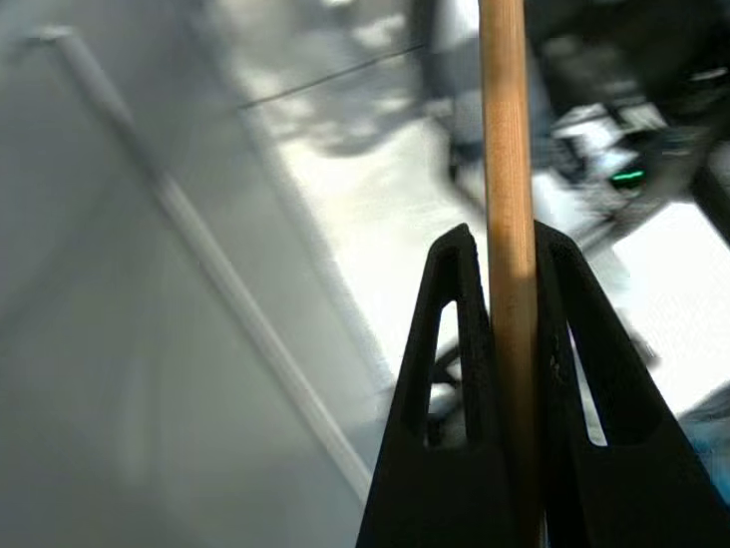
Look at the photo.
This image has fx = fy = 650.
(1) The point at (12, 182) is how far from the point at (113, 442)?
(A) 5.3 in
(B) 3.8 in
Solution: A
(2) Depth check: which is nearer the camera, the point at (113, 442) or the point at (708, 252)?
(A) the point at (113, 442)
(B) the point at (708, 252)
Solution: A
(3) Which has the lower depth value, the point at (12, 182) or the point at (703, 313)?
(A) the point at (12, 182)
(B) the point at (703, 313)
Solution: A
(4) In the actual world, the point at (16, 537) is how far from the point at (703, 313)?
(A) 23.5 in
(B) 15.2 in
Solution: B
(5) Let me know the depth of the point at (15, 151).
(A) 13.9 in
(B) 26.4 in
Solution: A
